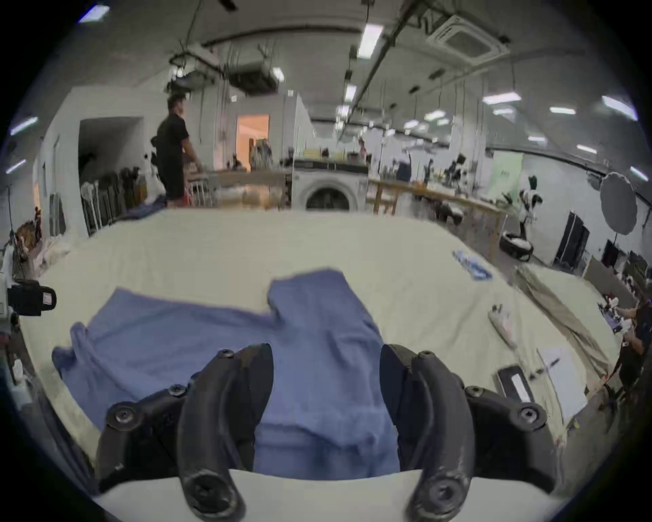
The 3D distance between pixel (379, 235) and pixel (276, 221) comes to 441 millimetres.
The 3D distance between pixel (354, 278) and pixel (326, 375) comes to 262 millimetres.
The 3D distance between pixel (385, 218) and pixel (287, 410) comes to 979 millimetres.
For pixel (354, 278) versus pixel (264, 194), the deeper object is pixel (264, 194).
